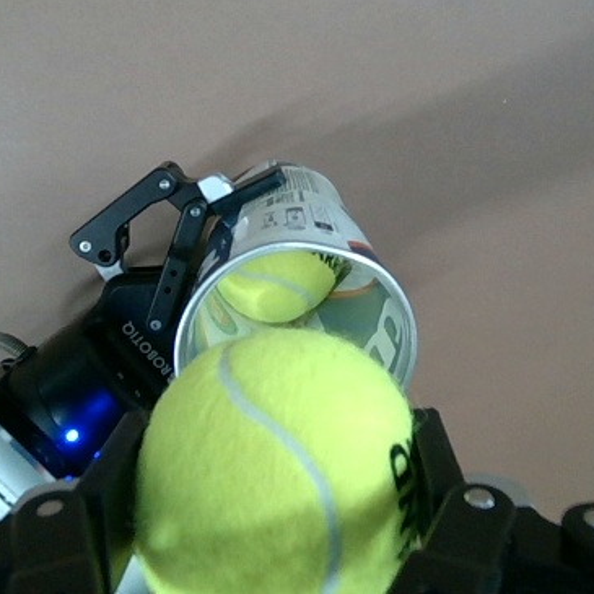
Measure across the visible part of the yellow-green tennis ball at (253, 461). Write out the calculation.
Physical size ≈ 5.6 cm
Edges: (139, 461), (407, 461)
Apparent size = 407 − 139 = 268 px
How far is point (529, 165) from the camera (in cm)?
40.6
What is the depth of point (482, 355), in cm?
43.9
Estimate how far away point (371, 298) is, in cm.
23.4
